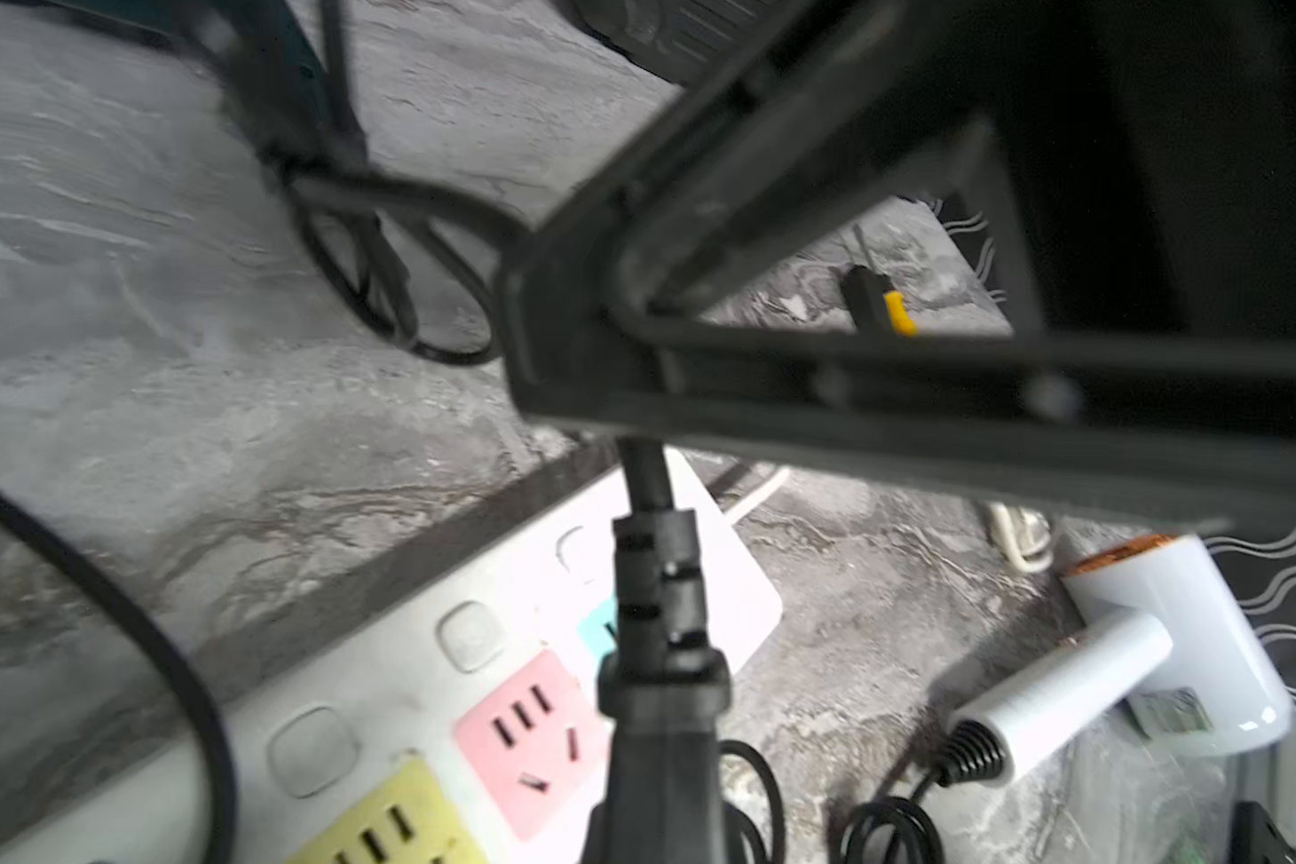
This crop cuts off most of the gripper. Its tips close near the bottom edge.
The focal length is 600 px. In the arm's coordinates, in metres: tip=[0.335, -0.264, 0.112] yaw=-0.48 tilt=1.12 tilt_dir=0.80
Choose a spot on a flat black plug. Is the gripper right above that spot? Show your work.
Flat black plug: pixel (662, 790)
Spot straight below the gripper: (523, 844)
Gap right in the picture ~ -0.012 m (measured in the arm's xy plane; from this camera angle, the point appears right of the landing spot)
Gap up in the picture ~ 0.002 m
Picture right, in the arm's axes = (cos(yaw), sin(yaw)) = (cos(-0.48), sin(-0.48)) = (0.887, -0.462)
Picture up, in the arm's axes = (-sin(yaw), cos(yaw)) = (0.462, 0.887)
Move = gap right * picture right + gap up * picture up = -0.012 * (0.887, -0.462) + 0.002 * (0.462, 0.887) = (-0.010, 0.007) m
New position = tip + move = (0.335, -0.264) + (-0.010, 0.007) = (0.325, -0.257) m
Distance to move = sqrt((-0.010)**2 + 0.007**2) = 0.012 m
Lined up (within 0.02 m)? 0.012 < 0.02, so yes
